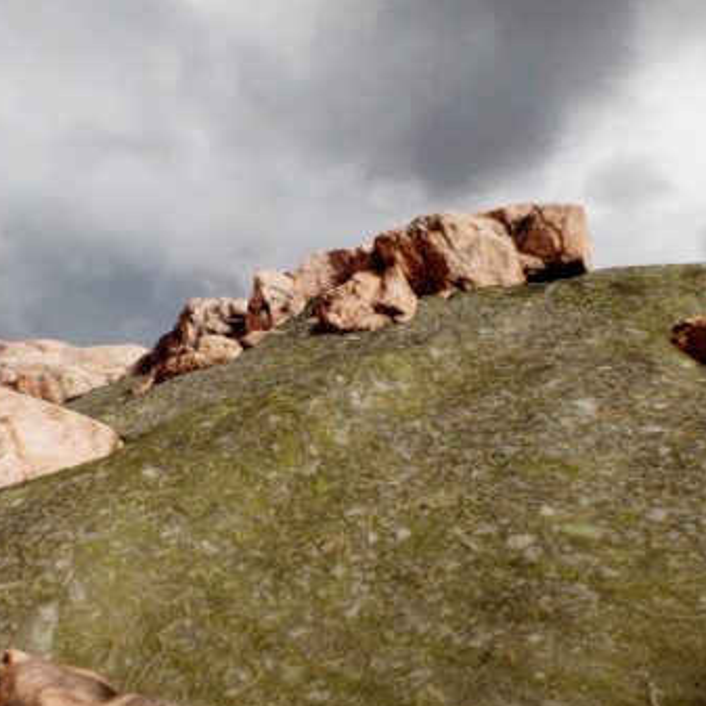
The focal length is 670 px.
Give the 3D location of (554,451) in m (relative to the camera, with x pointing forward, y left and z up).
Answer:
(39.22, -11.49, -5.89)

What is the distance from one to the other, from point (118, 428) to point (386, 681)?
158ft

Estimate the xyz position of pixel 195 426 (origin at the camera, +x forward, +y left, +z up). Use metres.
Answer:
(43.95, 10.59, -5.08)

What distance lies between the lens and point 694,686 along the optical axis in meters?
18.4

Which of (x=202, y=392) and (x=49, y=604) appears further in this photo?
(x=202, y=392)

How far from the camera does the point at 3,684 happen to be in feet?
58.3

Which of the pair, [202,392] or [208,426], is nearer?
[208,426]

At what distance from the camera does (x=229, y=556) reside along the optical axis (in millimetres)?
30881

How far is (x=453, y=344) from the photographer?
63.5 metres

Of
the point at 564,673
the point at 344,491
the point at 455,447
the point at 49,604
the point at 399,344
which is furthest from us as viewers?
the point at 399,344

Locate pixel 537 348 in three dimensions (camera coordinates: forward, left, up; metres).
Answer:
(60.68, -16.11, 0.04)

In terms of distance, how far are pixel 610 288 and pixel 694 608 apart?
56398mm

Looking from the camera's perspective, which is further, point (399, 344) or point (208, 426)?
point (399, 344)

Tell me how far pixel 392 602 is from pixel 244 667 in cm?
670

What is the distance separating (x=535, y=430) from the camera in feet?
139

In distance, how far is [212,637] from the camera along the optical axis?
2491cm

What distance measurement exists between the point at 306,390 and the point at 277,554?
17.9 meters

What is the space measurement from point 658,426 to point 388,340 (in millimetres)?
34278

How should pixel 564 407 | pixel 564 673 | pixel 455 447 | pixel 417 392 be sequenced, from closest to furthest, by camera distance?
pixel 564 673 < pixel 455 447 < pixel 564 407 < pixel 417 392

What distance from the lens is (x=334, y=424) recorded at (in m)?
44.1

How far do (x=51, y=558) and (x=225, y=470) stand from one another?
11.7 m

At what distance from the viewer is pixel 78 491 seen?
3443 cm

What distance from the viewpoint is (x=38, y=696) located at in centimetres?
1739
